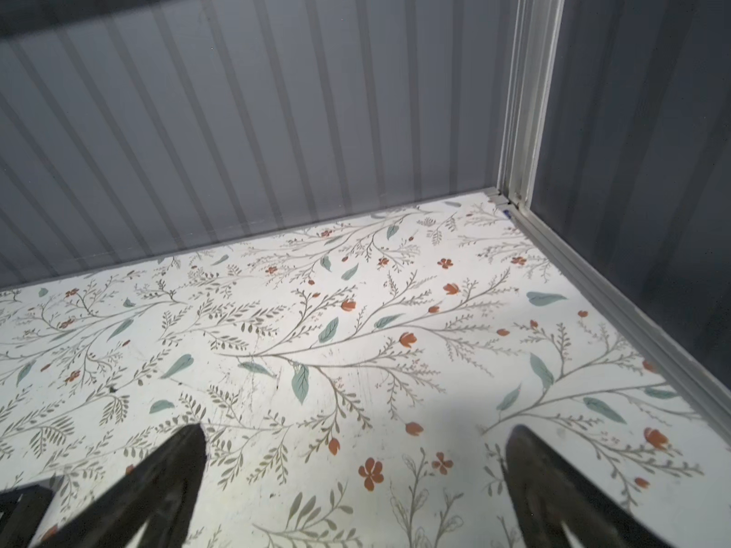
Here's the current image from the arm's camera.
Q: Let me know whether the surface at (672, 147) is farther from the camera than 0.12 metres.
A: Yes.
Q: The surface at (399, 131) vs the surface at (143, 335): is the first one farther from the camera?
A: Yes.
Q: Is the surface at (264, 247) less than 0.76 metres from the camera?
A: Yes.
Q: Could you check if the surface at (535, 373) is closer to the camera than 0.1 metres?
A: No.
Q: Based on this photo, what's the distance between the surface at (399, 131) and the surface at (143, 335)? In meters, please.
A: 0.398
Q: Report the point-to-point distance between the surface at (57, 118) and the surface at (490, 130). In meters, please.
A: 0.578
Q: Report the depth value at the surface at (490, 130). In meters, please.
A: 0.441
